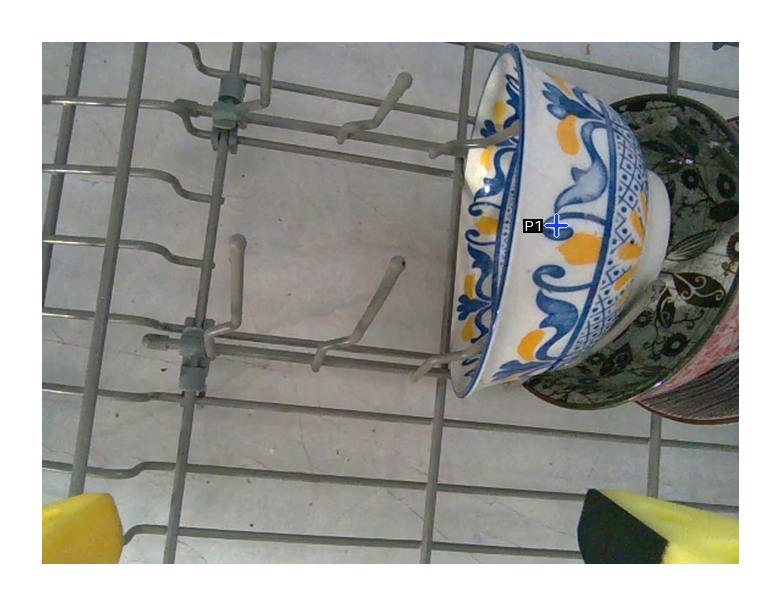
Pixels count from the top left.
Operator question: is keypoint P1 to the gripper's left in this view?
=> Nope.
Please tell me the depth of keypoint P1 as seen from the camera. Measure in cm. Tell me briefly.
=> Roughly 12.5 centimetres from the viewpoint.
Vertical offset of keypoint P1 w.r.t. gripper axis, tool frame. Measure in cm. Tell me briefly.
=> Offset is 4.3 centimetres up.
